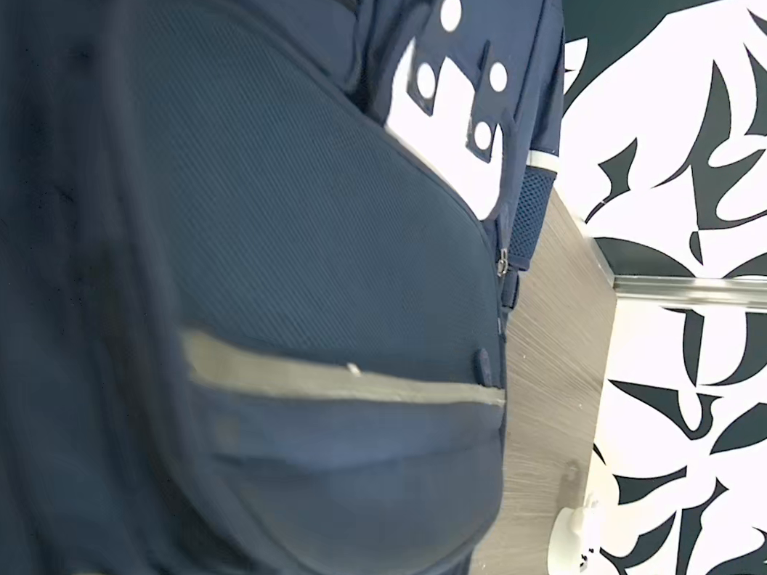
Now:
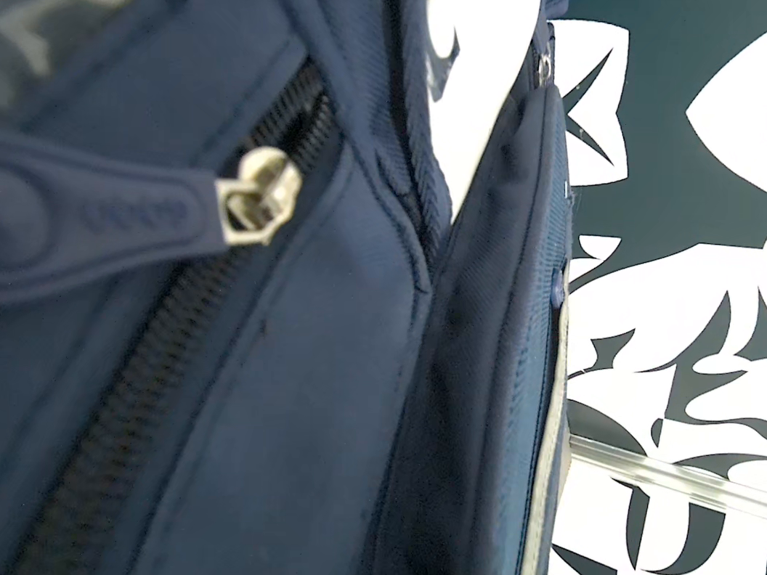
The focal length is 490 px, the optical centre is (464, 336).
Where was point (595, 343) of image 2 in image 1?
[604, 167]
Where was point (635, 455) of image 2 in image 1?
[683, 279]
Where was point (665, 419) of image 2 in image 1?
[700, 231]
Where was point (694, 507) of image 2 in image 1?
[751, 315]
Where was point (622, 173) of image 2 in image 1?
out of view
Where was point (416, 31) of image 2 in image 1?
out of view
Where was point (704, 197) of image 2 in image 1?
out of view
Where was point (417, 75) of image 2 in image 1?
out of view
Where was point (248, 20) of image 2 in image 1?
out of view
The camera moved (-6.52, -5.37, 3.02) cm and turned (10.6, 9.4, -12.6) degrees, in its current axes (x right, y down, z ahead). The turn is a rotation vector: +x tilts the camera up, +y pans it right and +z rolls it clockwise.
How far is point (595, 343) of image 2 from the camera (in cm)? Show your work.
Same point in image 1: (604, 167)
Lens distortion: small, but non-square pixels can throw off triangulation
Depth by eye ≈ 58.2 cm
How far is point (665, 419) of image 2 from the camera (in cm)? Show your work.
Same point in image 1: (700, 231)
Lens distortion: small, but non-square pixels can throw off triangulation
Depth by eye ≈ 66.6 cm
